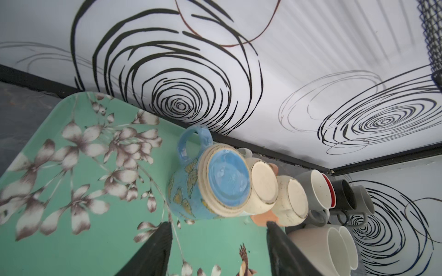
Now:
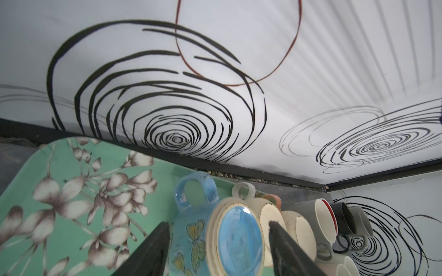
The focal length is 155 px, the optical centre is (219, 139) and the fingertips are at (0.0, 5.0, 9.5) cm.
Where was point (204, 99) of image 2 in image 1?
[203, 61]
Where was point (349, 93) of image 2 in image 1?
[342, 55]
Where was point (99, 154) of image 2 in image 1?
[112, 110]
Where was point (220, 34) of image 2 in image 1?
out of view
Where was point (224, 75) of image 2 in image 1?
[220, 35]
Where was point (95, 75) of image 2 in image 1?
[109, 35]
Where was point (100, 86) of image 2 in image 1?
[113, 46]
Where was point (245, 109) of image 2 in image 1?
[242, 73]
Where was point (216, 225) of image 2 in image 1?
[207, 158]
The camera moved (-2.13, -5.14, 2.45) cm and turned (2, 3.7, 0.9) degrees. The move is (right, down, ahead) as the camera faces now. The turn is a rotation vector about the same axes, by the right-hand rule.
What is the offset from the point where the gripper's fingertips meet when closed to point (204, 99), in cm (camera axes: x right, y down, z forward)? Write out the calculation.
Same point in image 1: (203, 61)
Lens distortion: small, but non-square pixels can throw off triangulation
Estimated depth ≈ 21.5 cm
Right of the camera ≈ -2.1 cm
Down from the camera ≈ -5.2 cm
Offset = (right, down, depth) − fingertips = (-2.1, -5.2, 21.5) − (0.0, 5.0, 9.5) = (-2.1, -10.2, 12.0) cm
Between the fingers? no
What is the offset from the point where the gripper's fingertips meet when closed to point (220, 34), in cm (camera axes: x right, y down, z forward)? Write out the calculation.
Same point in image 1: out of view, so can't triangulate
Estimated depth ≈ 14.8 cm
Right of the camera ≈ 0.1 cm
Down from the camera ≈ -9.4 cm
Offset = (right, down, depth) − fingertips = (0.1, -9.4, 14.8) − (0.0, 5.0, 9.5) = (0.1, -14.4, 5.3) cm
Between the fingers? no
